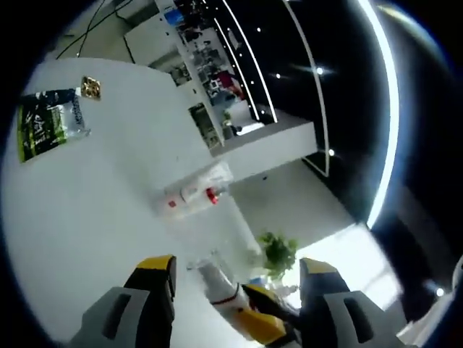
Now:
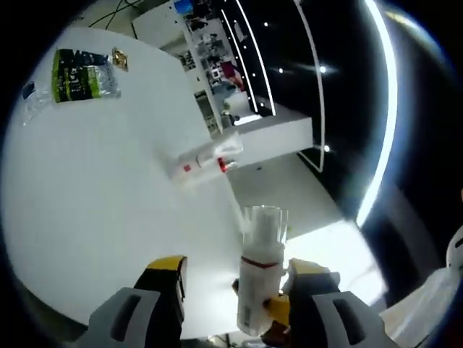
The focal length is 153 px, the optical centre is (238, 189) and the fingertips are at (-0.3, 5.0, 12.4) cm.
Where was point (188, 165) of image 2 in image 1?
[173, 201]
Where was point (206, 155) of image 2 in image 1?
[191, 189]
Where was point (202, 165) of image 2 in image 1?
[188, 200]
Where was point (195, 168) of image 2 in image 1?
[180, 203]
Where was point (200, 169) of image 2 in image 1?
[186, 204]
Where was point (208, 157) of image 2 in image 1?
[193, 191]
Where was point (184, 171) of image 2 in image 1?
[170, 207]
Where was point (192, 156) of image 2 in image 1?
[177, 191]
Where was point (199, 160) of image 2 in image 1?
[183, 195]
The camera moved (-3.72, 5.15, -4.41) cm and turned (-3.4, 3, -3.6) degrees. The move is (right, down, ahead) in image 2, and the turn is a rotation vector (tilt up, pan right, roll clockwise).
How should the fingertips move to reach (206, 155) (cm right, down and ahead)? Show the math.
Match in image 1: (191, 189)
Lens distortion: small
With the camera's turn undone = (191, 189) rotated by (3.4, -3, 3.6) degrees = (182, 177)
Disparity in x = 182 - 206 = -24 px
Pixels from centre = 182 - 238 = -56 px
Depth = (focal length × move right - pixels from centre × move ahead) / disparity = (153 × (-3.72) - (-56) × (-4.41)) / (-24) = (-569.16 - 246.96) / (-24) = -816.12 / (-24) = 34.0 cm
Right of the camera ≈ -7.4 cm
Down from the camera ≈ -7.7 cm
Offset = (right, down, depth) - fingertips = (-7.4, -7.7, 34.0) - (-0.3, 5.0, 12.4) = (-7.1, -12.7, 21.6) cm
Between the fingers? no
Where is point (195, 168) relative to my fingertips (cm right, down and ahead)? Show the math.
Match in image 1: (180, 203)
Lens distortion: small
With the camera's turn undone = (180, 203) rotated by (3.4, -3, 3.6) degrees = (170, 190)
Disparity in x = 170 - 195 = -25 px
Pixels from centre = 170 - 238 = -68 px
Depth = (focal length × move right - pixels from centre × move ahead) / disparity = (153 × (-3.72) - (-68) × (-4.41)) / (-25) = (-569.16 - 299.88) / (-25) = -869.04 / (-25) = 34.8 cm
Right of the camera ≈ -10.2 cm
Down from the camera ≈ -4.8 cm
Offset = (right, down, depth) - fingertips = (-10.2, -4.8, 34.8) - (-0.3, 5.0, 12.4) = (-9.9, -9.8, 22.4) cm
Between the fingers? no
